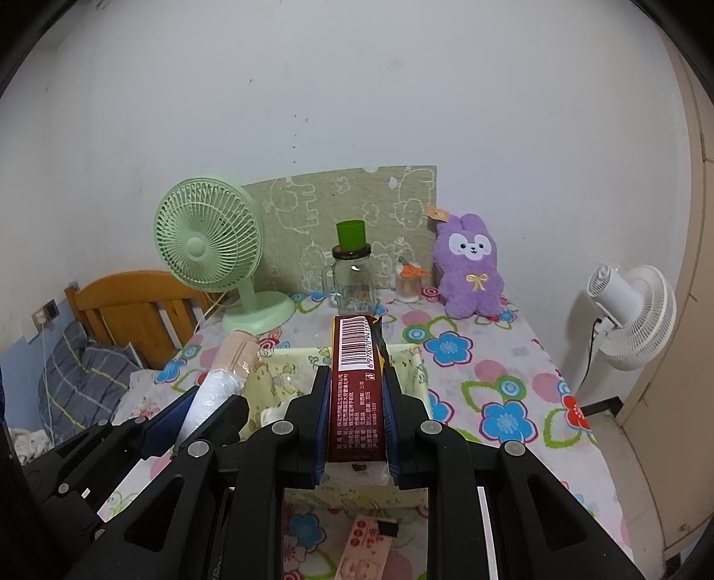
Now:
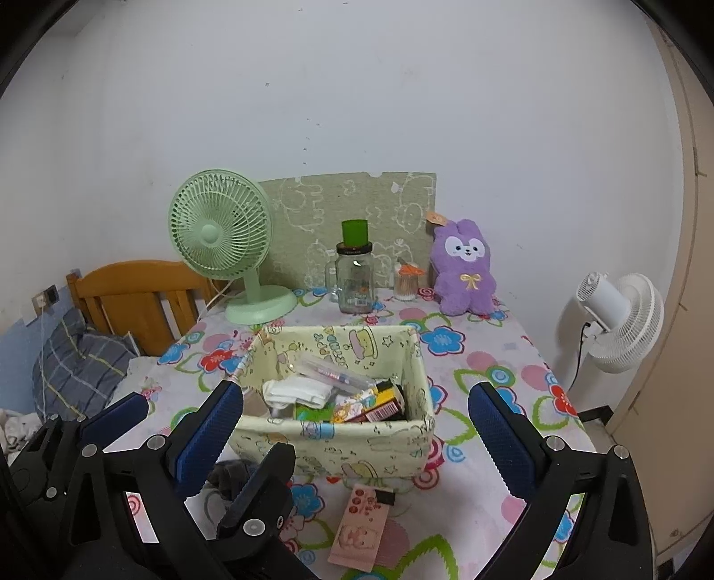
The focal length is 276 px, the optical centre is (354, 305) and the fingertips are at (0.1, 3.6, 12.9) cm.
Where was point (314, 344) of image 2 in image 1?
[309, 366]
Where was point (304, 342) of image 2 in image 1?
[298, 365]
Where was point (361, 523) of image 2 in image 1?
[363, 555]
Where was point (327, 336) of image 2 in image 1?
[322, 358]
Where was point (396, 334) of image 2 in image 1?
[398, 353]
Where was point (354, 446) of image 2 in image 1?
[352, 485]
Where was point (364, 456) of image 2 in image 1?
[364, 493]
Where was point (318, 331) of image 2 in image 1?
[313, 353]
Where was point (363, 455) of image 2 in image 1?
[363, 492]
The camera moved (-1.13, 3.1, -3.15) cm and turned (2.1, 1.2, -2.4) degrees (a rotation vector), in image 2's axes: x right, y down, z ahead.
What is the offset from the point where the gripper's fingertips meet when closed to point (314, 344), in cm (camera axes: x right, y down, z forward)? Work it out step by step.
In image 1: (309, 366)
Lens distortion: small
Corrected for the turn = (309, 366) rotated by (-2.1, -1.2, 2.4) degrees = (300, 375)
Shift in y = 375 - 344 = 31 px
Pixels from centre = 375 - 305 = 70 px
Depth = (focal length * move down - pixels from centre * move ahead) / shift = (276 * 3.1 - 70 * (-3.15)) / 31 = (855.6 - (-220.5)) / 31 = 1076.1 / 31 = 34.7 cm
Right of the camera ~ -5.2 cm
Down from the camera ~ 4.9 cm
Offset = (right, down, depth) - fingertips = (-5.2, 4.9, 34.7) - (0.1, 3.6, 12.9) = (-5.3, 1.3, 21.8) cm
Between the fingers? no
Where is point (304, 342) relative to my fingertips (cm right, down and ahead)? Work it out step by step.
In image 1: (298, 365)
Lens distortion: small
Corrected for the turn = (298, 365) rotated by (-2.1, -1.2, 2.4) degrees = (289, 373)
Shift in y = 373 - 342 = 31 px
Pixels from centre = 373 - 305 = 68 px
Depth = (focal length * move down - pixels from centre * move ahead) / shift = (276 * 3.1 - 68 * (-3.15)) / 31 = (855.6 - (-214.2)) / 31 = 1069.8 / 31 = 34.5 cm
Right of the camera ~ -6.5 cm
Down from the camera ~ 4.7 cm
Offset = (right, down, depth) - fingertips = (-6.5, 4.7, 34.5) - (0.1, 3.6, 12.9) = (-6.6, 1.1, 21.6) cm
Between the fingers? no
